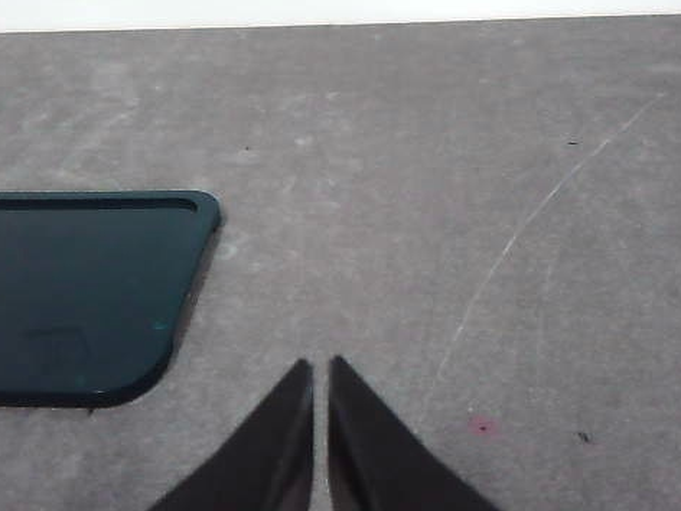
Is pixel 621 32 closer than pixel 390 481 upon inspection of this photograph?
No

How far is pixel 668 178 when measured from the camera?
40.4 centimetres

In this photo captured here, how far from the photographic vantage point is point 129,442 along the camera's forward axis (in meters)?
0.254

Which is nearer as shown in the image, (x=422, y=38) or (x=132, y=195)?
(x=132, y=195)

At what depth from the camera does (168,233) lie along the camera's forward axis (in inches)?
14.36

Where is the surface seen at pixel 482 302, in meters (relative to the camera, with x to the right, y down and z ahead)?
(0.068, 0.022, 0.314)

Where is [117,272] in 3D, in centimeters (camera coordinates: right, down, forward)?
(-11.6, 0.9, 33.5)

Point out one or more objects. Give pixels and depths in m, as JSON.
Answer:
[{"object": "dark tray", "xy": [18, 292], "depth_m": 0.325}]

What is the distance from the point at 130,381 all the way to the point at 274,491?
20.8 centimetres

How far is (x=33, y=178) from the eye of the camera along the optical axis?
42.5 cm

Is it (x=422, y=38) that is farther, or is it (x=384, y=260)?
(x=422, y=38)

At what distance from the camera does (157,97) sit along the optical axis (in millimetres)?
531

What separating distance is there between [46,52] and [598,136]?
0.515 metres

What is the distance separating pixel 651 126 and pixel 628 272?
0.591 ft

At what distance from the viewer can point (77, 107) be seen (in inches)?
20.42

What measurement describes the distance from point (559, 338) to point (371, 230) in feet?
0.389

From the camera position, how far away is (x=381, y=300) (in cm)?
31.7

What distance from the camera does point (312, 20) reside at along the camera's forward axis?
67.1 cm
